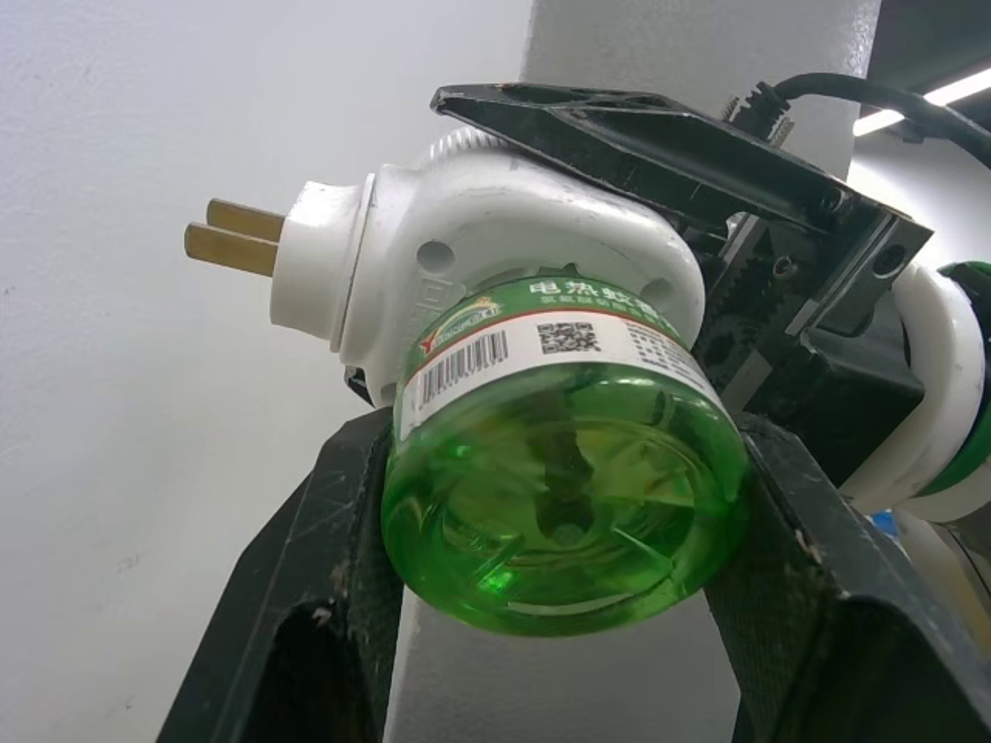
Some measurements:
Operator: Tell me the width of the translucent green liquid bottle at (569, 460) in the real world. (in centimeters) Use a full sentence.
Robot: The span of the translucent green liquid bottle at (569, 460) from edge to edge is 4.0 centimeters.
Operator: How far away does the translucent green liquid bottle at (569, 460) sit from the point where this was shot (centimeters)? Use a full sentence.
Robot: In camera coordinates, the translucent green liquid bottle at (569, 460) has a depth of 6.7 centimeters.
